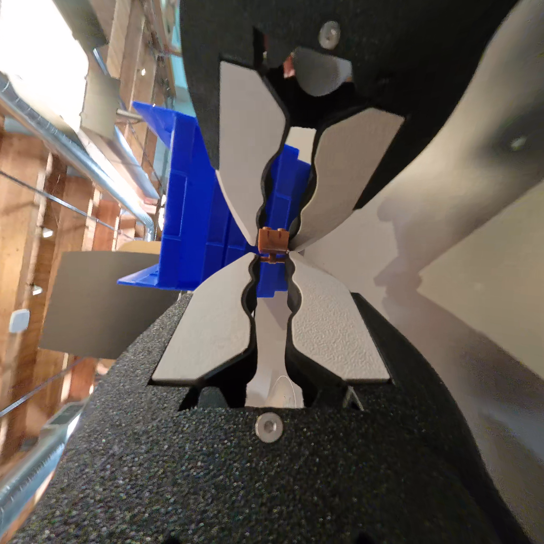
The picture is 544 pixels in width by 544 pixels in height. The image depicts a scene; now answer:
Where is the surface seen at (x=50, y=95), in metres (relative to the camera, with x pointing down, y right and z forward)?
(-0.401, -0.504, 0.519)

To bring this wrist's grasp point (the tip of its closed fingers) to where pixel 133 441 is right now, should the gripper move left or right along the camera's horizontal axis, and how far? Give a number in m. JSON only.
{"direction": "left", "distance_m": 0.028}

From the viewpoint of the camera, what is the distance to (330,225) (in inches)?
4.70

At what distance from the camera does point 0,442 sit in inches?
123.82

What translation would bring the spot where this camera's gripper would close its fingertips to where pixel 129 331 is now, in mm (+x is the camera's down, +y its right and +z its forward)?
(166, -374, 459)

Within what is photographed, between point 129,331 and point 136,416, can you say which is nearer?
point 136,416

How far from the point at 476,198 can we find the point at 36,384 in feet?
18.596

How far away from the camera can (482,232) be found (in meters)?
0.107

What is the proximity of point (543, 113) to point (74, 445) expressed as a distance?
0.188 m

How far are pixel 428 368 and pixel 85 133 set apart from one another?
15.800 ft

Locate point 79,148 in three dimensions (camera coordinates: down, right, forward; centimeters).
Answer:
(-153.3, -239.7, 284.2)

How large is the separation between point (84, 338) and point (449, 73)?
32.17 inches

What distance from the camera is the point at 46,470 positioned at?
287.1 centimetres

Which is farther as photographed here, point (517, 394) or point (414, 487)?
point (517, 394)

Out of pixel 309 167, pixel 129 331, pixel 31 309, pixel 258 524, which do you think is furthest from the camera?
pixel 31 309

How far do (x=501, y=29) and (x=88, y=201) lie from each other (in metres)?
5.274

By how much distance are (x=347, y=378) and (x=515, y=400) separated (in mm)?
80

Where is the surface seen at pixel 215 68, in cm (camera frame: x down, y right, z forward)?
(-7.1, -2.0, 7.9)

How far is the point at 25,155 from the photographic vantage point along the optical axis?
108.74 inches

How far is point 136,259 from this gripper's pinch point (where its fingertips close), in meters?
0.617

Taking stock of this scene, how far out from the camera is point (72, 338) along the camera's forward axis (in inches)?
24.53

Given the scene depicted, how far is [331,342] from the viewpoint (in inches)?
2.90

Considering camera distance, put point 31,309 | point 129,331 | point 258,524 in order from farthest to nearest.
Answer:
point 31,309, point 129,331, point 258,524

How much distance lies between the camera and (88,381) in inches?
192.91

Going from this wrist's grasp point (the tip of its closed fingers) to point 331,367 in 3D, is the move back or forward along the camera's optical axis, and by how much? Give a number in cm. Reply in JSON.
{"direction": "back", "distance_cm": 7.8}

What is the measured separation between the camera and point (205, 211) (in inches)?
11.18

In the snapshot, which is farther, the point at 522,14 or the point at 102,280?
the point at 102,280
